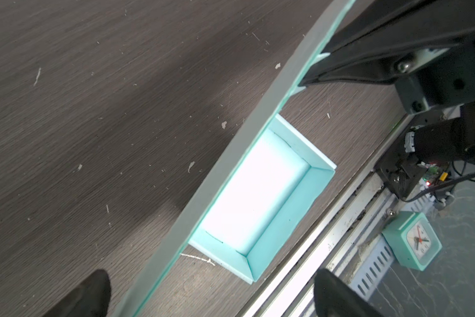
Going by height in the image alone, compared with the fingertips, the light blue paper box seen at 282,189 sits higher.
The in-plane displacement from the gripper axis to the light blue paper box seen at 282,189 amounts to 4.0 inches to the right and 2.9 inches down.
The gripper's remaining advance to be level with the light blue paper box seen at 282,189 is 7.1 inches.
